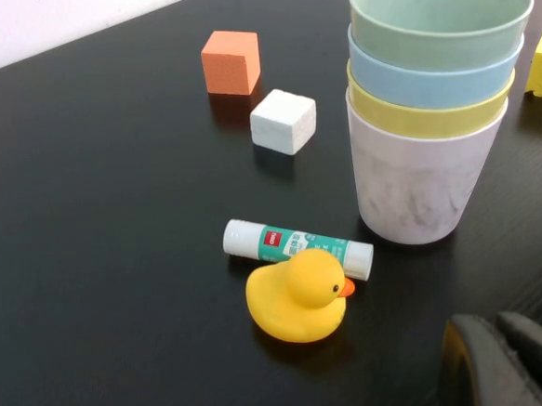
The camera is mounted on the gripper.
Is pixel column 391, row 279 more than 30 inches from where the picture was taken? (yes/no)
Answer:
no
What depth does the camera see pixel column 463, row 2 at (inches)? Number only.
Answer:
10.1
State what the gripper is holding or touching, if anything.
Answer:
Nothing visible.
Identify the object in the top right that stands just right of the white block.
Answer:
It is a stack of nested pastel-colored cups.
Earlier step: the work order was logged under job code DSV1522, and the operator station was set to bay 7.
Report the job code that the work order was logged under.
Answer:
The work order was logged under job code DSV1522.
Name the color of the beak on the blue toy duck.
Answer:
The duck is yellow; its beak is orange.
